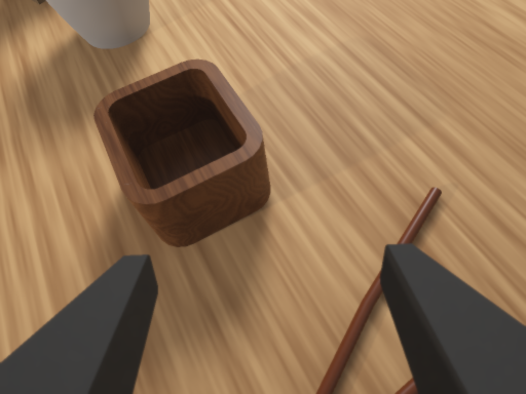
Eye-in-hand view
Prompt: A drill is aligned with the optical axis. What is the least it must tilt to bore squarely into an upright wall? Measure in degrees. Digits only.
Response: 59

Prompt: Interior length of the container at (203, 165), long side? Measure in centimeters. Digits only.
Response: 6.0

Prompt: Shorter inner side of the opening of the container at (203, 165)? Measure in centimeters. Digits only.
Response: 5.1

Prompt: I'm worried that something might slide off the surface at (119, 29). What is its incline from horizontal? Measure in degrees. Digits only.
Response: 74

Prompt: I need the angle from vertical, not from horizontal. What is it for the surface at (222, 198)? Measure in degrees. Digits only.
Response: 0

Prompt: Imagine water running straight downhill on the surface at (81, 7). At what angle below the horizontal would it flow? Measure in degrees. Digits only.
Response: 78

